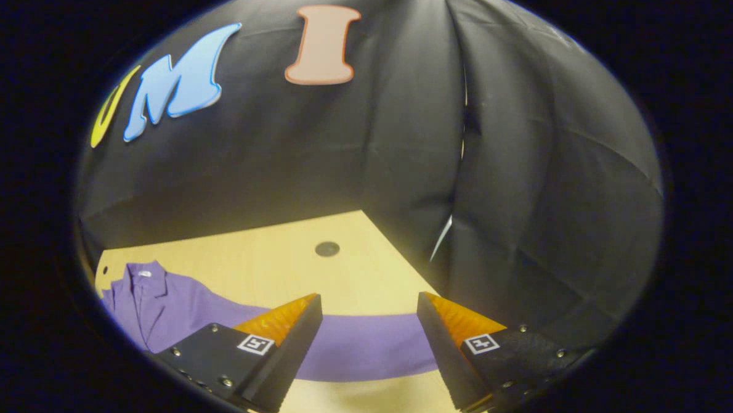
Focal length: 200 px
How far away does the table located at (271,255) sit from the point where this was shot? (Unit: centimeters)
Approx. 33.6cm
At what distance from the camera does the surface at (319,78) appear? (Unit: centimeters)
Approx. 38.4cm
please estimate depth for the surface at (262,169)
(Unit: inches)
Approx. 17.8in
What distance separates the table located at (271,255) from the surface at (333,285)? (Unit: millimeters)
Approx. 146mm
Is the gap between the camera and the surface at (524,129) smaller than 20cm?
No
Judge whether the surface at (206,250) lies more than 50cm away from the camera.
No
